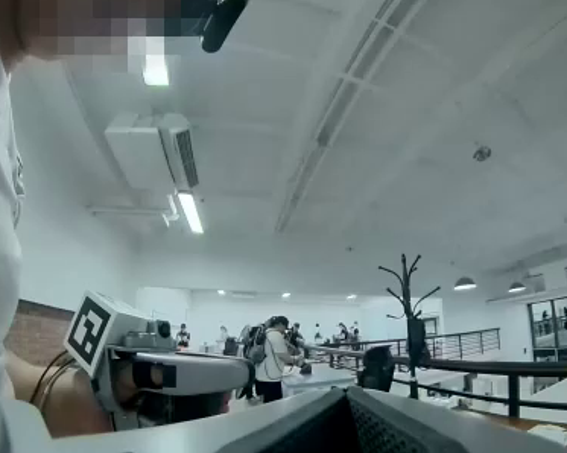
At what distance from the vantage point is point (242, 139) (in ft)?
9.68

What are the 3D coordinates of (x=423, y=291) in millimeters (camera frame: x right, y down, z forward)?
(3540, 1586, 4961)

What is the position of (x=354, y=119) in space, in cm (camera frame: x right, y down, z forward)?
(78.9, -131.5, 262.9)

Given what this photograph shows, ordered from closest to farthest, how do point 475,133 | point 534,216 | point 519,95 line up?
point 519,95
point 475,133
point 534,216

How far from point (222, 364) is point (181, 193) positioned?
3.02 meters

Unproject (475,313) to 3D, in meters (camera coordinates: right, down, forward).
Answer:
(5.396, 2.358, 4.717)

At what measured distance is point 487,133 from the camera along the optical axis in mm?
2225

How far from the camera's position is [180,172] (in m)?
2.54

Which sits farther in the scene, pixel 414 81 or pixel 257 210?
pixel 257 210

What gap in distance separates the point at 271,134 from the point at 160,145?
4.173 feet

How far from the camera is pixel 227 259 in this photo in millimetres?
4870

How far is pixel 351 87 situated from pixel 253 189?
2223 millimetres

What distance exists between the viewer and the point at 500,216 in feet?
11.58

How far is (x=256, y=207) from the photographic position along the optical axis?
4.32m

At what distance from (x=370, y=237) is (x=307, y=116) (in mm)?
3597

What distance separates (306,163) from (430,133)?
5.379 ft

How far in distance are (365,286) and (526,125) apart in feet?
14.40

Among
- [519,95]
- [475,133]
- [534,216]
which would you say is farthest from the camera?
[534,216]

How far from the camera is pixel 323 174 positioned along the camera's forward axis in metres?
3.59

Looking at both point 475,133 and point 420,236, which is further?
point 420,236

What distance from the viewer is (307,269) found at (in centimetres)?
503.3

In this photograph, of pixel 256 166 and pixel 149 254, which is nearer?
pixel 256 166

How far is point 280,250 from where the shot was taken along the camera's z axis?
510.5cm
